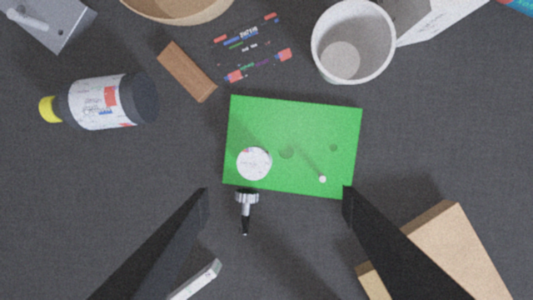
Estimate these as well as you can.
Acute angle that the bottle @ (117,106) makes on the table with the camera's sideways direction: 6°
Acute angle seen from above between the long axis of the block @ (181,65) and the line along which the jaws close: 47°
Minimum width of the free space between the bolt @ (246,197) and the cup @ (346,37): 5.8 inches
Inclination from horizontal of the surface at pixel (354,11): 82°
